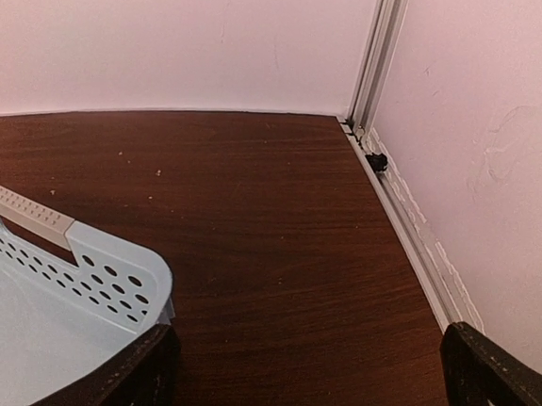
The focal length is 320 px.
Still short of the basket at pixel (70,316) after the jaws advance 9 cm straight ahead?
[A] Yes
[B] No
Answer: B
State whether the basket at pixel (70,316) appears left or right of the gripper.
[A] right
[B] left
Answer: B
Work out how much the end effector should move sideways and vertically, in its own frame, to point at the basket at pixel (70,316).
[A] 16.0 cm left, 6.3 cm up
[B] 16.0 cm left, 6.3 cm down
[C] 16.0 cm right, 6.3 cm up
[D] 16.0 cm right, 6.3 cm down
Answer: B
